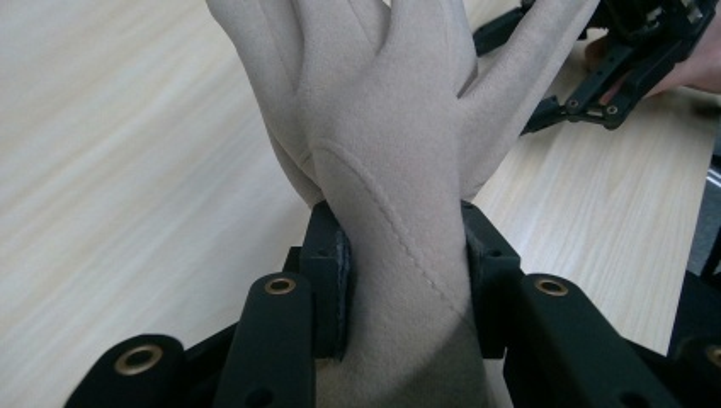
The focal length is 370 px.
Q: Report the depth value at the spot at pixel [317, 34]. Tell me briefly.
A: 0.092 meters or so.
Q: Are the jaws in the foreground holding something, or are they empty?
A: They are closed around the wrist part of a beige glove.
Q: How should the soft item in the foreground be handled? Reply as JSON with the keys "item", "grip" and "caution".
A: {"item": "beige glove", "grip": "pinch gently at the wrist end", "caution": "avoid pulling hard on the stitched seam"}
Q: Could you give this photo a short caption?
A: Black gripper grasping a beige glove
